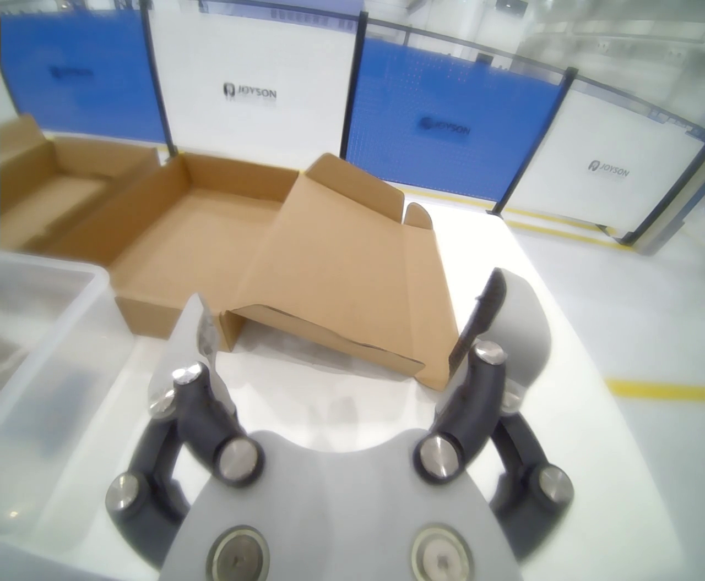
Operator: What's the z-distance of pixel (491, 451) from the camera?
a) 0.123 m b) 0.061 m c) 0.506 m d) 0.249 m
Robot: d) 0.249 m
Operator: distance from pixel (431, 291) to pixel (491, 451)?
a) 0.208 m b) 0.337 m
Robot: a) 0.208 m
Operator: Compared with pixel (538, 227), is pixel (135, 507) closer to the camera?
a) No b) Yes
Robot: b) Yes
